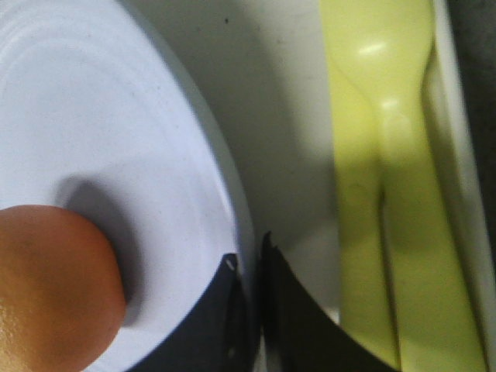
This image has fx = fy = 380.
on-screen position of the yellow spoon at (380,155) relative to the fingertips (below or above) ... above
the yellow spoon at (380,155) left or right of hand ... right
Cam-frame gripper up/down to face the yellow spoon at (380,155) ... up
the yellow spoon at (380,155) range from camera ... 4.1in
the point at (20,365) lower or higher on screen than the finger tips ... lower
